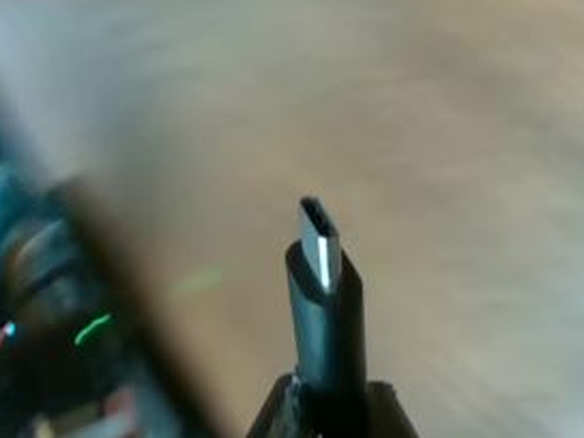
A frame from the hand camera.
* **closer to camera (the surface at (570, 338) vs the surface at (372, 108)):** The surface at (570, 338).
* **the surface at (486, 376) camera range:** 8.4 inches.
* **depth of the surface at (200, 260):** 14.8 inches.
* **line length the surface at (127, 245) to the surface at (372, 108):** 11.7 inches.
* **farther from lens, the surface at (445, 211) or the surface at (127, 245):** The surface at (127, 245).
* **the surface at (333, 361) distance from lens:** 3.3 inches.
